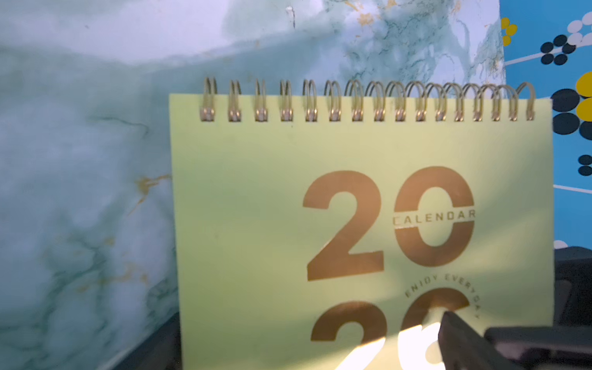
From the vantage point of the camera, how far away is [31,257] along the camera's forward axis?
7.4cm

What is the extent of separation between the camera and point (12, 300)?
0.073 meters

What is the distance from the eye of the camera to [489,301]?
10.8 centimetres

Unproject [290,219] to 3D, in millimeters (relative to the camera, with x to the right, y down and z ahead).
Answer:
(-2, 11, 92)

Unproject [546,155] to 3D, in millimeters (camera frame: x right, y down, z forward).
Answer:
(111, -12, 109)

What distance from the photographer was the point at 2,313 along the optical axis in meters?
0.072

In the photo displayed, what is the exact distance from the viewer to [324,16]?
0.123 metres

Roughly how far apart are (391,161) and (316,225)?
3.6 cm

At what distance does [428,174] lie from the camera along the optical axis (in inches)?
3.92

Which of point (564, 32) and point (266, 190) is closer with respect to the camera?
point (266, 190)

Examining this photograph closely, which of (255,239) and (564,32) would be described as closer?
(255,239)

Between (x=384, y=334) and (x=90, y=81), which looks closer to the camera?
(x=90, y=81)

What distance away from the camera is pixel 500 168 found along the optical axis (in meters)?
0.105

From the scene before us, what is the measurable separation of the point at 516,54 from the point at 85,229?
483mm

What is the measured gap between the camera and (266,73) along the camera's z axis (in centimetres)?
10.8

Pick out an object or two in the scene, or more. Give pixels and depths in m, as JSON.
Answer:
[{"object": "yellow-green calendar", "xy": [247, 208], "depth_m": 0.090}]

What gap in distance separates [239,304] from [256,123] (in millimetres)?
57

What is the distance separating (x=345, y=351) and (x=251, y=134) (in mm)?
81
